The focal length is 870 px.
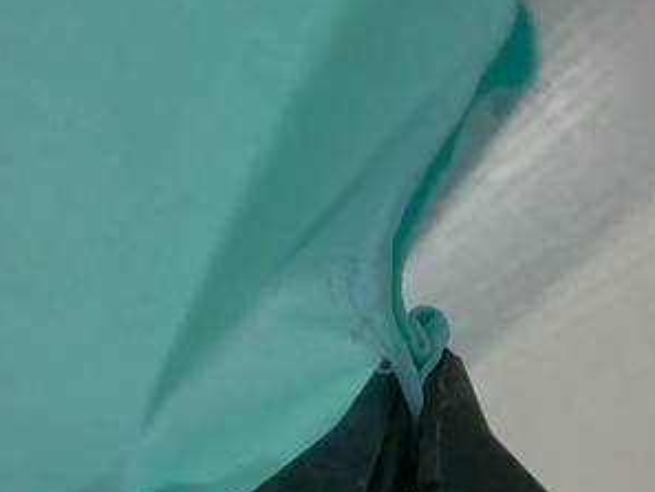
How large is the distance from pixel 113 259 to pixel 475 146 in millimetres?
119

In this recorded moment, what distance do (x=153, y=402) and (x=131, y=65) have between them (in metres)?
0.13

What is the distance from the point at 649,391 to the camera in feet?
0.84

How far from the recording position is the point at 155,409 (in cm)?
31.4

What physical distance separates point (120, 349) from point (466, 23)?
0.16 meters

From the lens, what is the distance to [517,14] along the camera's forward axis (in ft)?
0.65

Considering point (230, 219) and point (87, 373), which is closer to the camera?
point (230, 219)

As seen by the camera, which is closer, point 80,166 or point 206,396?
point 80,166

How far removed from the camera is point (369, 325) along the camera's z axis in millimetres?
256

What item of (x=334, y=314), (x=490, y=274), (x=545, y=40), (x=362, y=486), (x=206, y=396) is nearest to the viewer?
(x=362, y=486)

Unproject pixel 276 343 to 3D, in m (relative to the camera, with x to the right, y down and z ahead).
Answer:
(-0.015, 0.031, 0.278)

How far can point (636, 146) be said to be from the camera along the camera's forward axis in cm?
20.9

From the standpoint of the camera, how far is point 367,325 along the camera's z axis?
25.7 centimetres

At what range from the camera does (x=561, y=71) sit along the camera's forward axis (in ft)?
0.67

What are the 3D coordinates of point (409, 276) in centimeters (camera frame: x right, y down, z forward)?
(2.4, 0.9, 25.0)

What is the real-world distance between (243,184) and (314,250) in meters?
0.03

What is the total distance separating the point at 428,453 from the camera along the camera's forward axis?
97 mm
